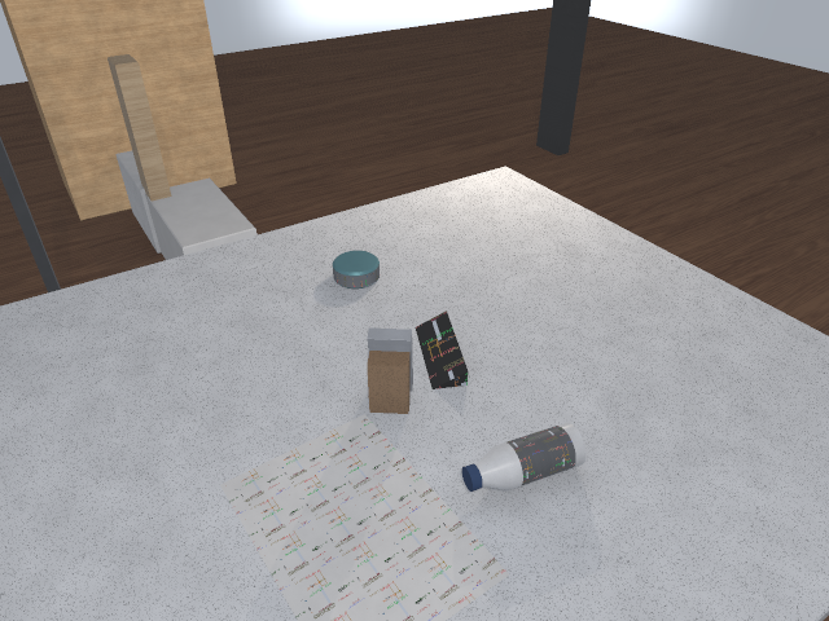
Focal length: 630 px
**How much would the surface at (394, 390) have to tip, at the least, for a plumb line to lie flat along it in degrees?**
0 deg

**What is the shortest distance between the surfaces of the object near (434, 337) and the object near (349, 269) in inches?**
5.7 in

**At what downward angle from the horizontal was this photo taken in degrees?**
36 deg

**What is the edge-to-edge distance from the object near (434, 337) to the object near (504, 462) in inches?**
5.8 in

